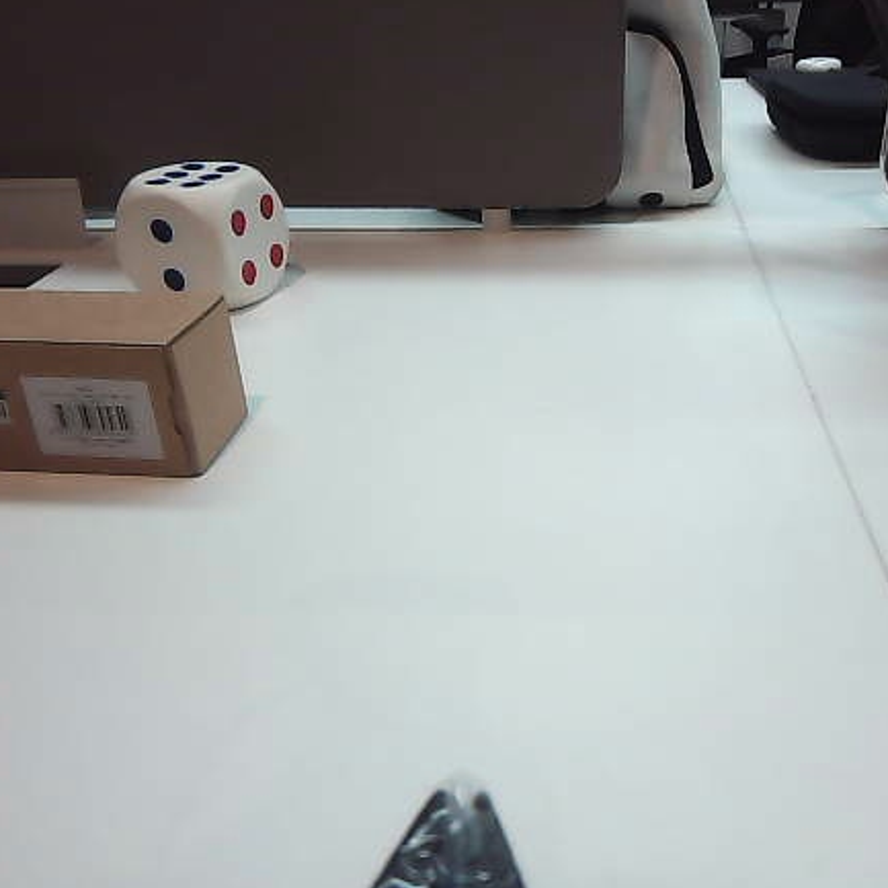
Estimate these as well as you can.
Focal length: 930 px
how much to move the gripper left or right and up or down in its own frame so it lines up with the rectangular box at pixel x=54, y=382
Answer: 219 mm to the left, 120 mm down
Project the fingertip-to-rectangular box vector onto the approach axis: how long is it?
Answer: 304 mm
